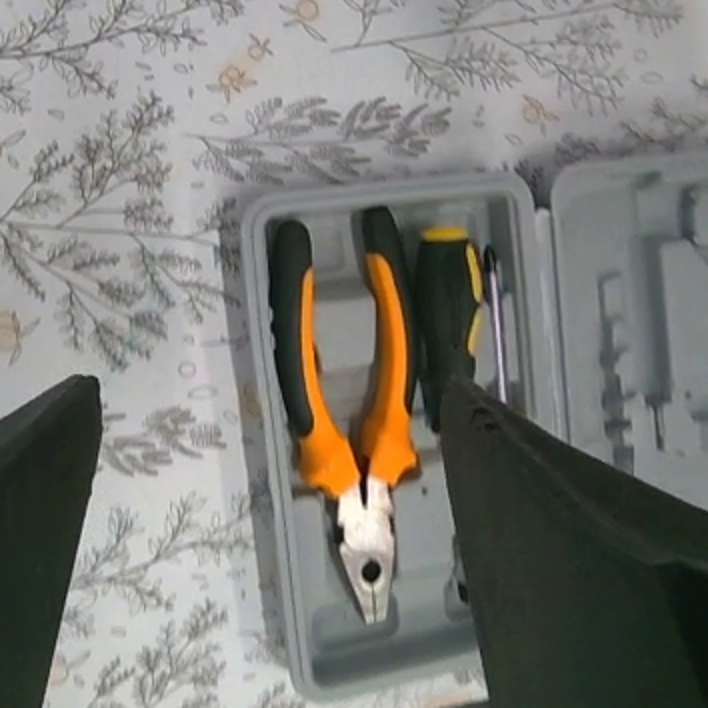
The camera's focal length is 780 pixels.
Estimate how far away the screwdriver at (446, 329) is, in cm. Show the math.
Actual span ~ 2.4 cm
Edge pixels: (419, 329), (479, 329)
Span in pixels = 479 - 419 = 60 px
Depth = focal length * actual span / span in pixels = 780 * 2.4 / 60 = 31.2 cm
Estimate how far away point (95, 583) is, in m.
0.303
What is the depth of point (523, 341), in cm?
32.1
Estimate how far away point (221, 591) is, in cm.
31.5
